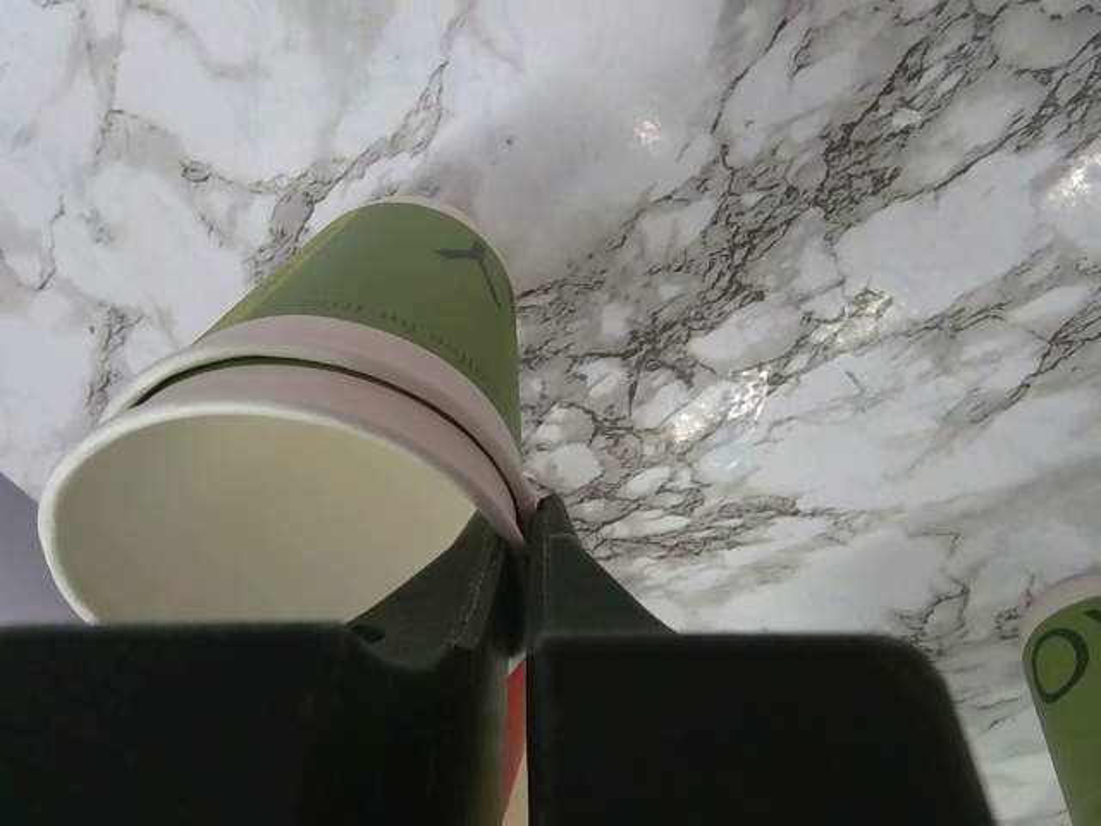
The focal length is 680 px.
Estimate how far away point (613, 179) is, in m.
0.23
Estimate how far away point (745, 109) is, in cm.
21.0
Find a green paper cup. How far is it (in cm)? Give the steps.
Pixel: (1060, 627)
Edges: (1060, 584), (1060, 785)
Span in the image = 785 − 584 = 201 px
Real span ≈ 7.4 cm
Distance = focal length × real span ÷ span in the image = 680 × 7.4 ÷ 201 = 25.0 cm
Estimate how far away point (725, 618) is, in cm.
31.3
